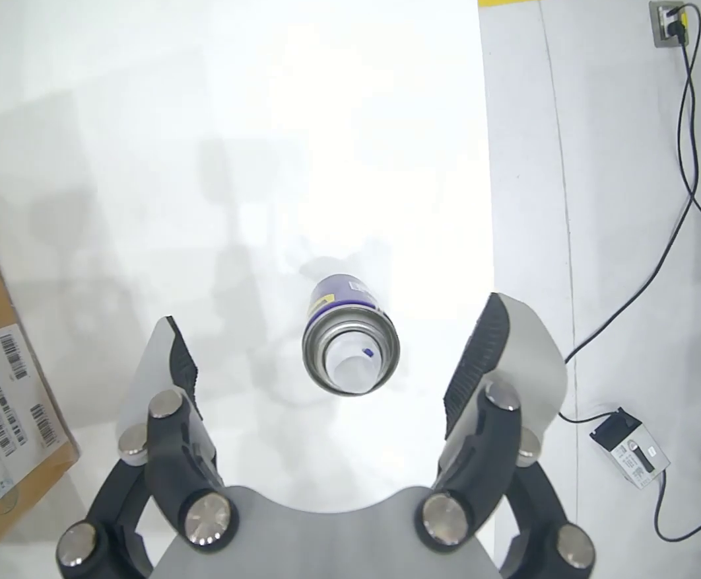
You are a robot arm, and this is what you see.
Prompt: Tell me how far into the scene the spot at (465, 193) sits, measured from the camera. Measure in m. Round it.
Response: Roughly 0.22 meters.

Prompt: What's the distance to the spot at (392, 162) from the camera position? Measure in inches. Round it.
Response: About 8 inches.

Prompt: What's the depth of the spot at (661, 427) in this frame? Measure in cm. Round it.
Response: The camera is 97 centimeters from the spot at (661, 427).

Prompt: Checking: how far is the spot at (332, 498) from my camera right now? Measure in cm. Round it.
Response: Around 27 centimeters.

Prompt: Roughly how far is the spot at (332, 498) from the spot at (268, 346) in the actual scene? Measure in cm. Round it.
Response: Approximately 15 centimeters.

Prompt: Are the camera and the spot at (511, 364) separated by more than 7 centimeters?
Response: yes

